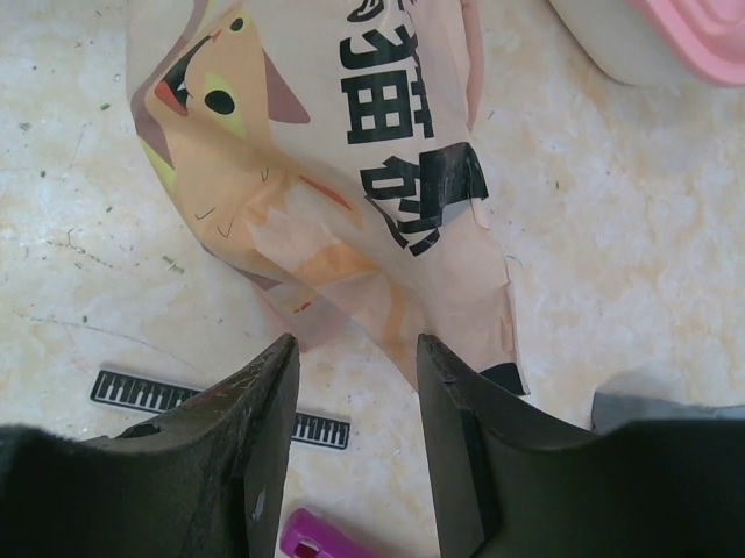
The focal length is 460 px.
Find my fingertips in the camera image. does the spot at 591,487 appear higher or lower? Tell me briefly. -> The spot at 591,487 is lower in the camera image.
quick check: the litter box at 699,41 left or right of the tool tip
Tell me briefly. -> Pretty sure it's right.
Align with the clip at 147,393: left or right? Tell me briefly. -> It's left for the clip at 147,393.
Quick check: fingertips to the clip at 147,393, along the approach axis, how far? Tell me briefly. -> Roughly 3.1 centimetres ahead of the tips.
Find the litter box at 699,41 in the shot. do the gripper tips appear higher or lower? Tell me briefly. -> In the shot, the gripper tips appear lower than the litter box at 699,41.
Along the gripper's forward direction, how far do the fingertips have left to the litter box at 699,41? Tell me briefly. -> About 19.4 centimetres along the axis.
